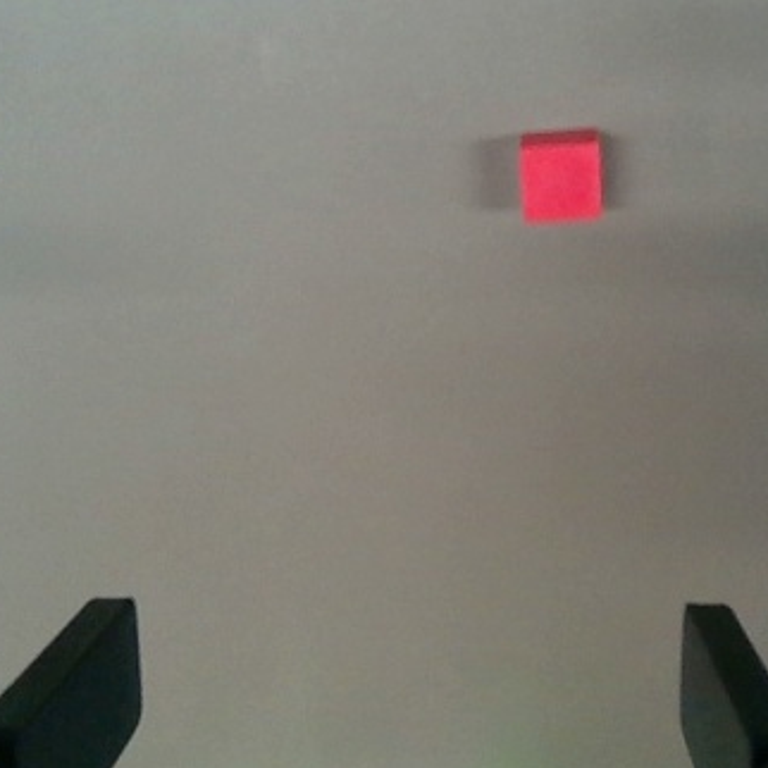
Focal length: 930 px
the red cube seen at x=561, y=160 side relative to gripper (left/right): right
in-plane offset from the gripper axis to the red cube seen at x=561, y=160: 1.9 in right; 4.2 in up
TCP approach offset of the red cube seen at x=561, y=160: 9.5 in
